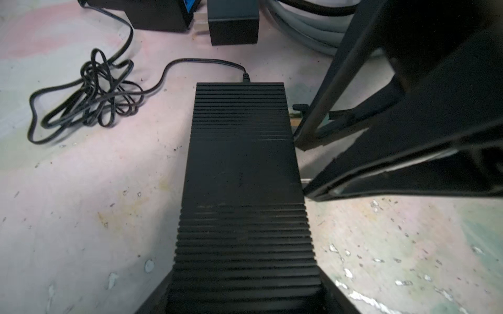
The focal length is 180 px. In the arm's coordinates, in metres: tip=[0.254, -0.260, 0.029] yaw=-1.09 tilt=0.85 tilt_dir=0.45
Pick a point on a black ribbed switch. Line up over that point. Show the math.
Black ribbed switch: at (245, 176)
Spot straight below the gripper: (243, 273)
Error right in the picture ≈ 0.001 m
Error up in the picture ≈ 0.046 m
Picture right, in the arm's axes = (cos(yaw), sin(yaw)) = (cos(-1.09), sin(-1.09)) = (0.462, -0.887)
Picture up, in the arm's axes = (-sin(yaw), cos(yaw)) = (0.887, 0.462)
Move = error right × picture right + error up × picture up = 0.001 × (0.462, -0.887) + 0.046 × (0.887, 0.462) = (0.041, 0.020) m
Goal = tip + move = (0.254, -0.260) + (0.041, 0.020) = (0.295, -0.240) m
Distance to move = √(0.041² + 0.020²) = 0.046 m
Lined up before the move (within 0.02 m)? 0.046 ≥ 0.02, so no
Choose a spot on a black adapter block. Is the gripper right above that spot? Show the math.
Black adapter block: at (234, 27)
Spot straight below the gripper: (243, 273)
Error right in the picture ≈ -0.008 m
Error up in the picture ≈ 0.197 m
Picture right, in the arm's axes = (cos(yaw), sin(yaw)) = (cos(-1.09), sin(-1.09)) = (0.462, -0.887)
Picture up, in the arm's axes = (-sin(yaw), cos(yaw)) = (0.887, 0.462)
Move = error right × picture right + error up × picture up = -0.008 × (0.462, -0.887) + 0.197 × (0.887, 0.462) = (0.171, 0.098) m
Goal = tip + move = (0.254, -0.260) + (0.171, 0.098) = (0.425, -0.162) m
Distance to move = √(0.171² + 0.098²) = 0.197 m
Lined up (within 0.02 m)? 0.197 ≥ 0.02, so no
